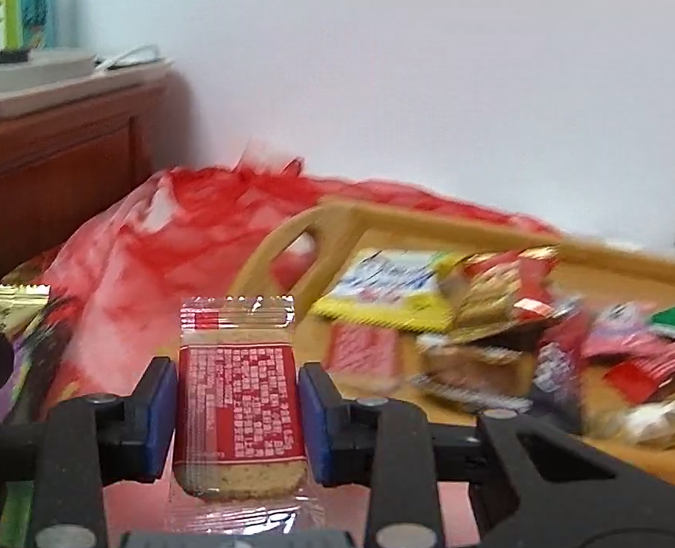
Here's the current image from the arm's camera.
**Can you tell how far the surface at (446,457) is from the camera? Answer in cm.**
approximately 9.2 centimetres

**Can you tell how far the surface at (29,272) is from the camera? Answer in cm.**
approximately 40.0 centimetres

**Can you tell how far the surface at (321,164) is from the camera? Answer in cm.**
approximately 67.1 centimetres

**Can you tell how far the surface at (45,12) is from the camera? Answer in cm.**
approximately 58.5 centimetres

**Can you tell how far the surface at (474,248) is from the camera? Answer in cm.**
approximately 43.8 centimetres

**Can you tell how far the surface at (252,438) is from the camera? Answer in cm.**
approximately 12.5 centimetres

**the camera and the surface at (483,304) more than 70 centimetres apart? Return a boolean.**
false

